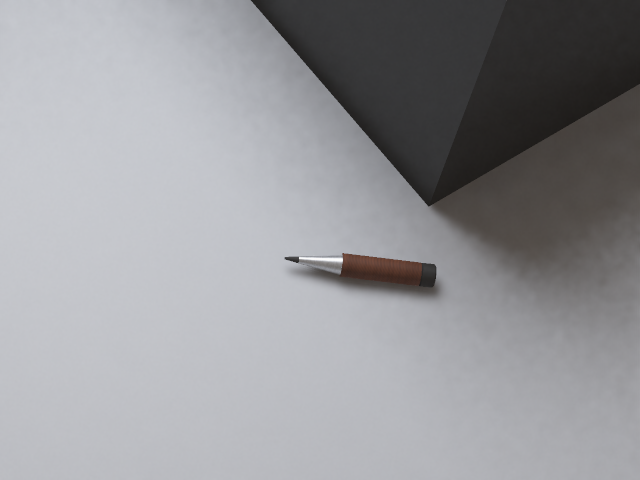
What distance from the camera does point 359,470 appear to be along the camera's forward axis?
2.641ft

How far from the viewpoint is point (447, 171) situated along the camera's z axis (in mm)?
884

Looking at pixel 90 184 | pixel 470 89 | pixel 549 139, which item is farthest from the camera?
pixel 549 139

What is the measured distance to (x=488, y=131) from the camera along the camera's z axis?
0.874 metres

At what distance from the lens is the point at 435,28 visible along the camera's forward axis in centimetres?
80.2

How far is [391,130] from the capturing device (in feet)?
2.980

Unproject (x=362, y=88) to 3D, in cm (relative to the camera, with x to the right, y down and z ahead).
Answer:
(3.0, -10.9, 91.4)

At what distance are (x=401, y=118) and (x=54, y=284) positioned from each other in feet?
0.862

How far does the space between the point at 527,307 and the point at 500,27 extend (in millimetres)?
219

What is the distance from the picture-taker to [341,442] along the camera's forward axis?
81.3 cm

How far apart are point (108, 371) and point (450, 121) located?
0.902ft

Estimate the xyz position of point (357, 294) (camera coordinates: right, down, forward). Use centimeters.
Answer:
(2.6, 3.7, 87.1)

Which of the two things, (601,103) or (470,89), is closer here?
(470,89)

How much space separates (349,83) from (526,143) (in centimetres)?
13.9

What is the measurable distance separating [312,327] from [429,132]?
0.154 metres

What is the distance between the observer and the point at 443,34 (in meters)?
0.798

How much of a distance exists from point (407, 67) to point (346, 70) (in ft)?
0.265

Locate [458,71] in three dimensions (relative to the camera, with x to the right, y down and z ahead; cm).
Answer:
(8.7, -10.6, 80.3)

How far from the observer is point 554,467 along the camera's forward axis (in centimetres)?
82.4

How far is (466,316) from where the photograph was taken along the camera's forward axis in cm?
87.3

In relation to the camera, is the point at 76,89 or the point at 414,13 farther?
the point at 76,89

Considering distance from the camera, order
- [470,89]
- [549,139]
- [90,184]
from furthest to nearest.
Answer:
[549,139] > [90,184] > [470,89]

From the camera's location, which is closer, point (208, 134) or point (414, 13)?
point (414, 13)
